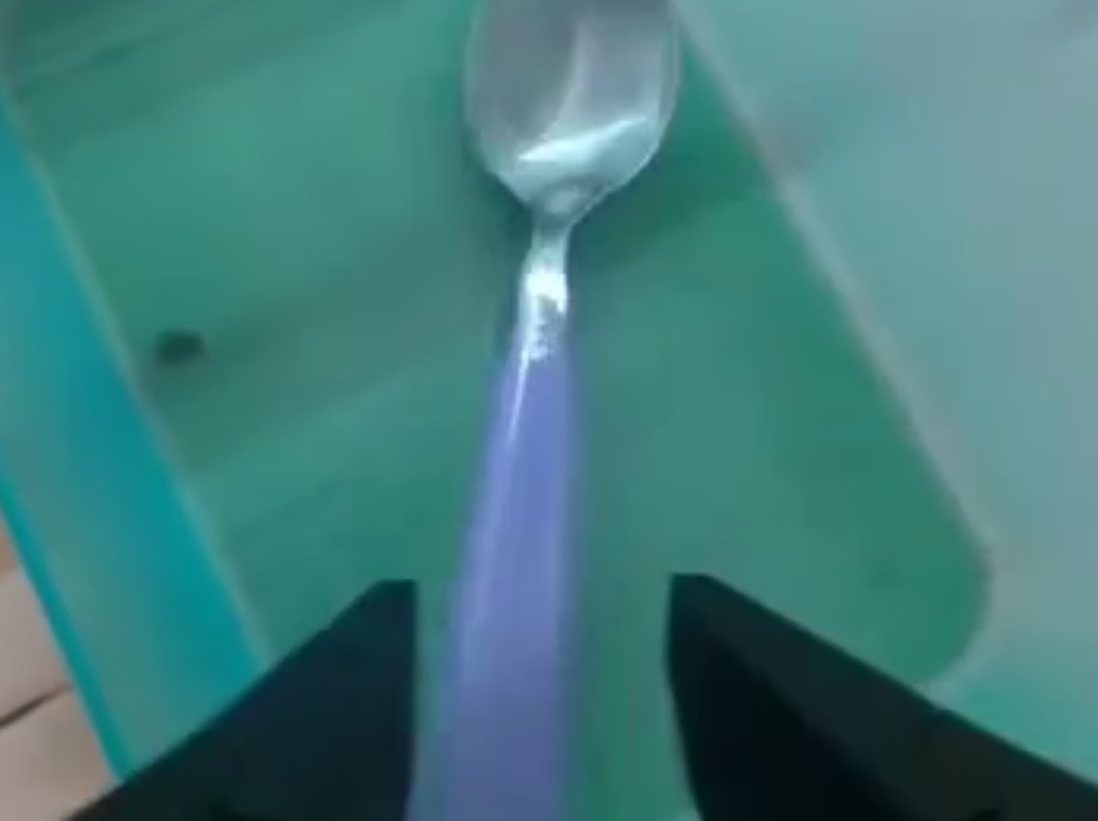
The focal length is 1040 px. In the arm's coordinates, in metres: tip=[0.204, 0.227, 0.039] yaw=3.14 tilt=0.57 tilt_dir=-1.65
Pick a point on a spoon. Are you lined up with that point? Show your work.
Spoon: at (577, 39)
Where the gripper would land: (514, 643)
Gap right in the picture ≈ 0.010 m
Gap up in the picture ≈ 0.094 m
Picture right, in the arm's axes = (cos(yaw), sin(yaw)) = (cos(3.14), sin(3.14)) = (-1.000, 0.002)
Picture up, in the arm's axes = (-sin(yaw), cos(yaw)) = (-0.002, -1.000)
Move = gap right * picture right + gap up * picture up = 0.010 * (-1.000, 0.002) + 0.094 * (-0.002, -1.000) = (-0.010, -0.094) m
Target = tip + move = (0.204, 0.227) + (-0.010, -0.094) = (0.194, 0.133) m
Distance to move = sqrt((-0.010)^2 + (-0.094)^2) = 0.095 m
Lined up (within 0.02 m)? 0.095 >= 0.02, so no
